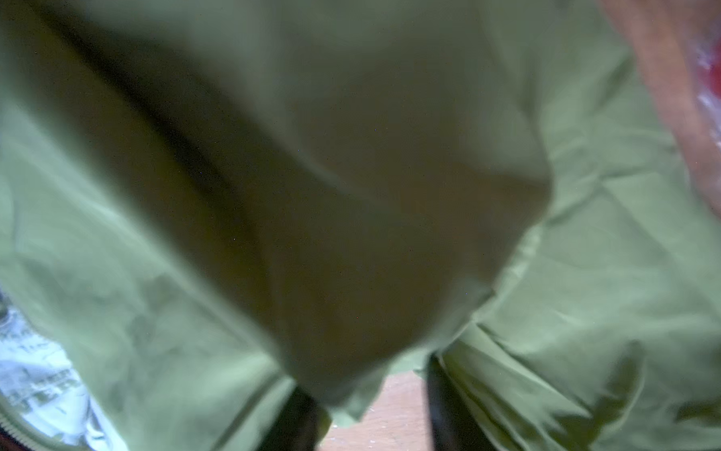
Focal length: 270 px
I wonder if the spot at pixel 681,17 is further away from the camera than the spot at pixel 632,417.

No

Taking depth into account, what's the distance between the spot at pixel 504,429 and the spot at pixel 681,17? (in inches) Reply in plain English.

roughly 7.4 inches

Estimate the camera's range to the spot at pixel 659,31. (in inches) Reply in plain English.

The spot at pixel 659,31 sits about 3.6 inches away.

